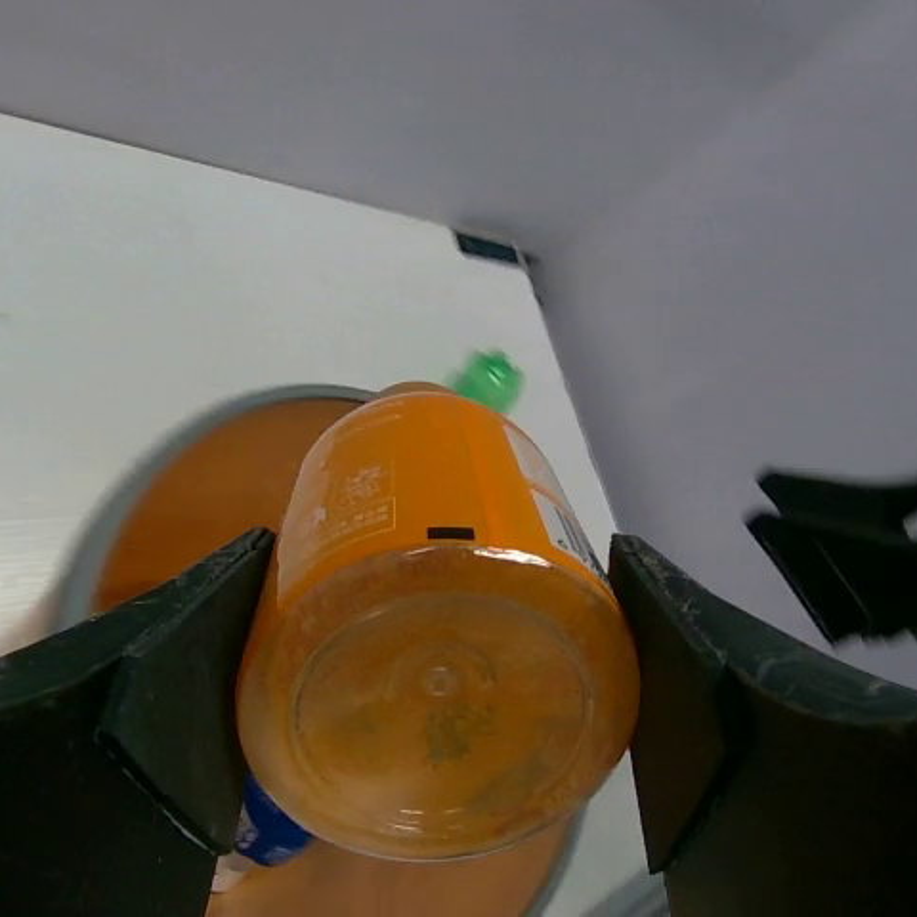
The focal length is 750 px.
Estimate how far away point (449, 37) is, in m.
0.592
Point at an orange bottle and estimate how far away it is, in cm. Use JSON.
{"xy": [438, 696], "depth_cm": 10.8}
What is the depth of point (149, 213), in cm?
59.3
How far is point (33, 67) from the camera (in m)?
0.509
